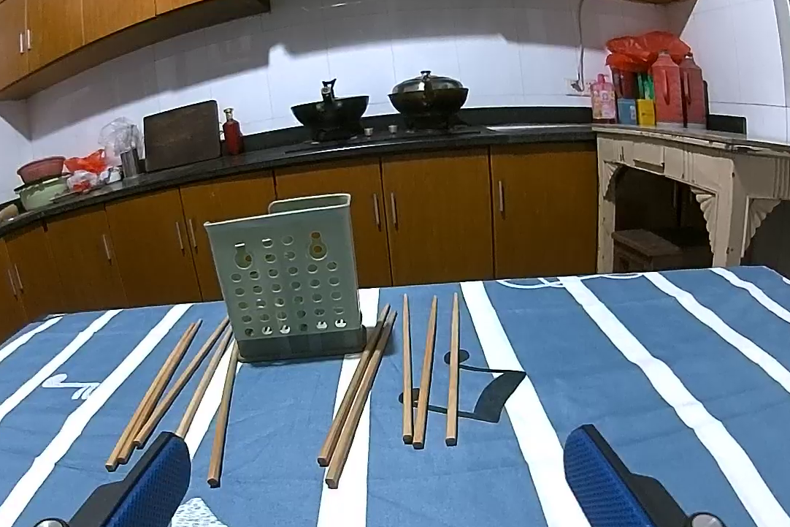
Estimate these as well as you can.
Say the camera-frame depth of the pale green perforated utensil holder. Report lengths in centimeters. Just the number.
40.7
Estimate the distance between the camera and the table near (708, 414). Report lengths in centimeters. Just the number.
27.1
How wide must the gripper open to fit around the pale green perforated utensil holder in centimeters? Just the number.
12.9
